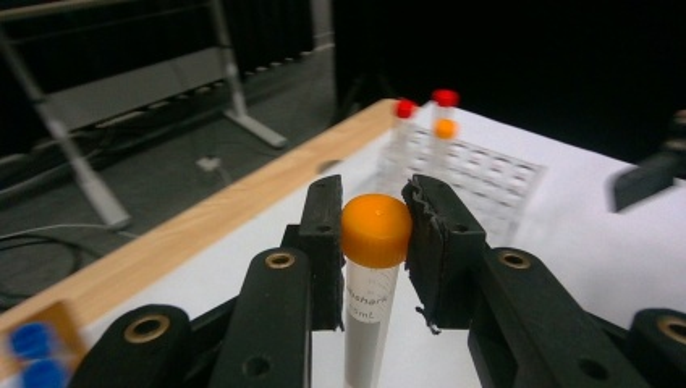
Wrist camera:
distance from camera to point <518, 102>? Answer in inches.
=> 43.5 in
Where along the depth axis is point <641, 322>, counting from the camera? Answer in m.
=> 0.058 m
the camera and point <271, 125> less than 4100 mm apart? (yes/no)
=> yes
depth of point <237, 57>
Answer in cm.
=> 218.8 cm
